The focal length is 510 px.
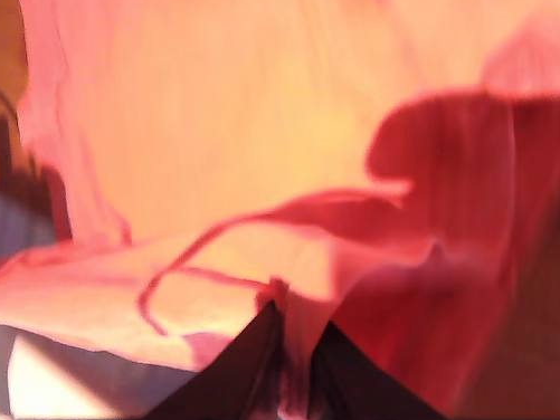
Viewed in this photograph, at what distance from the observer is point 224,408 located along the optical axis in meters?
0.08

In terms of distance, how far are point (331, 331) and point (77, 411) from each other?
250 mm

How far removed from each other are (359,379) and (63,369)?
273 mm

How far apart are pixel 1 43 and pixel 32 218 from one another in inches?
4.66

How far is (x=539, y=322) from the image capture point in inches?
6.91

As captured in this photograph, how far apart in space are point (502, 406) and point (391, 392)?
0.399 feet

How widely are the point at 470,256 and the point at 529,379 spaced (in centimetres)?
4.7

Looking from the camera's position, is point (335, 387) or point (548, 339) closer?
point (335, 387)

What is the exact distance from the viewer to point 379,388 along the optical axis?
88 millimetres

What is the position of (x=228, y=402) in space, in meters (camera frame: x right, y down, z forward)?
(-0.008, 0.031, 0.083)

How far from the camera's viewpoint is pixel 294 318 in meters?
0.12

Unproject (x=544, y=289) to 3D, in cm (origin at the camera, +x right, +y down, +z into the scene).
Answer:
(9.0, 2.7, 17.4)

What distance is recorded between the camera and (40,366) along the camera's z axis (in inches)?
12.64

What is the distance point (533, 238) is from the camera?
0.17 metres

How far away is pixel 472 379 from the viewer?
0.605 feet

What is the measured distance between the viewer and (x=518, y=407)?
18.1 centimetres

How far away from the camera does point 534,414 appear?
0.18m

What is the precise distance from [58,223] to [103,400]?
0.11m

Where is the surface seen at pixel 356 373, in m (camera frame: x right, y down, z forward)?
(0.014, 0.030, 0.093)
